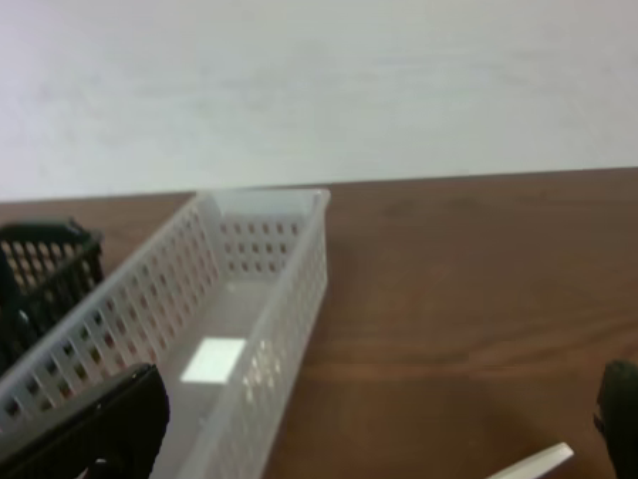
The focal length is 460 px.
can u tell if the dark basket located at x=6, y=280 is left or right of gripper Answer: Left, judging by the image.
From the fingertips, how far forward (along the gripper axis) is the dark basket? Answer: Close to 25.8 centimetres.
